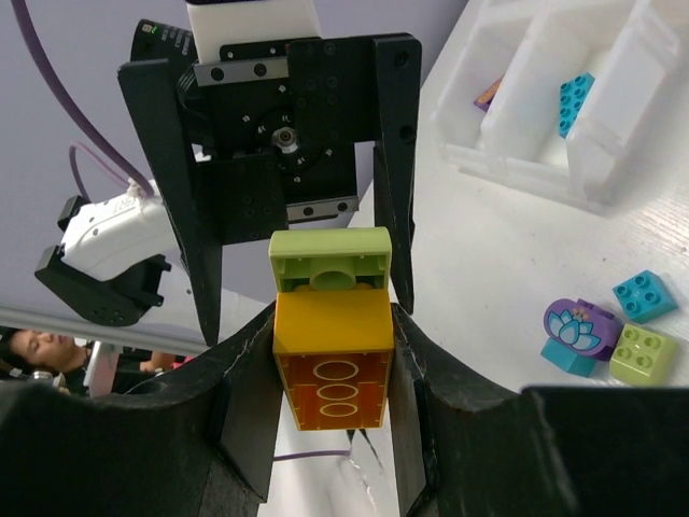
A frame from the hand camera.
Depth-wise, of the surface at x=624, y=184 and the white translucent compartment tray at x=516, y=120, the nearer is the surface at x=624, y=184.
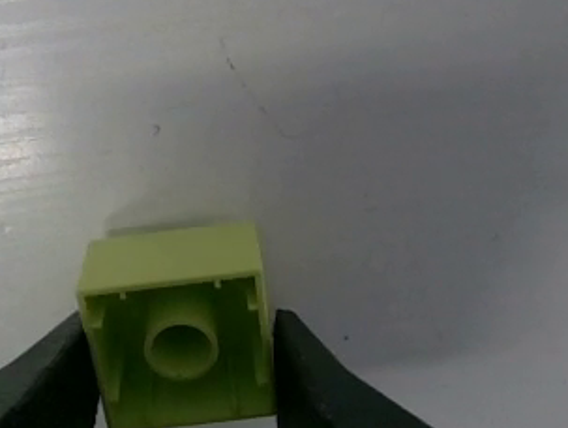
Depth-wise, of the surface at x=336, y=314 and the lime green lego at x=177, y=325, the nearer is the lime green lego at x=177, y=325.
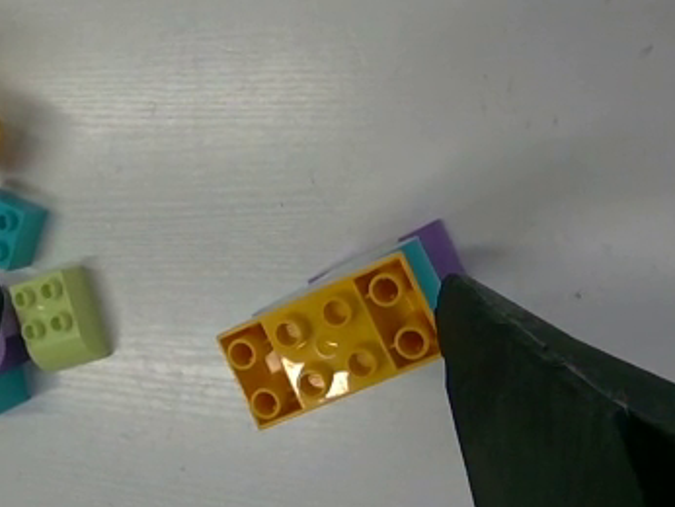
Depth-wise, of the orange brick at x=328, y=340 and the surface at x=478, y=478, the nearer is the surface at x=478, y=478.
